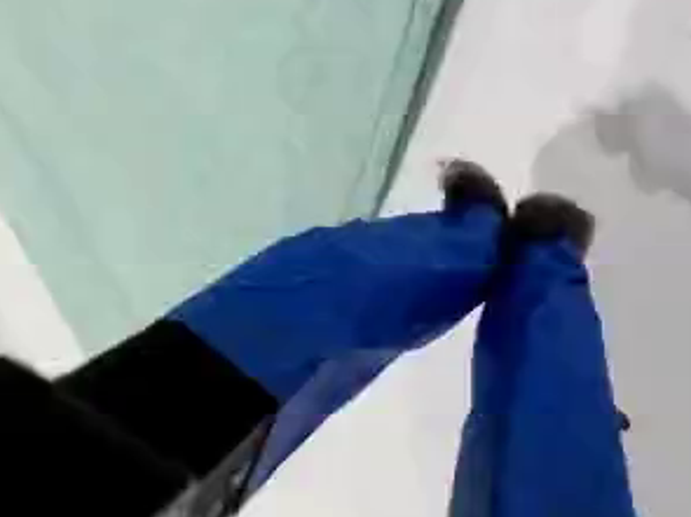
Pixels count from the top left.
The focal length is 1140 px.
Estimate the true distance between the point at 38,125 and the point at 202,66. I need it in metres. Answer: 0.086 m
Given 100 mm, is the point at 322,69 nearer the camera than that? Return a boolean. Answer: false
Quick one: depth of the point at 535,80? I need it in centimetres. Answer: 20.4 cm
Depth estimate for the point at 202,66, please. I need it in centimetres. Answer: 27.5 cm
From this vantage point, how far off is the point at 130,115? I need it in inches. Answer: 12.0 in
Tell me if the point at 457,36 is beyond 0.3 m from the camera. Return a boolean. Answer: false
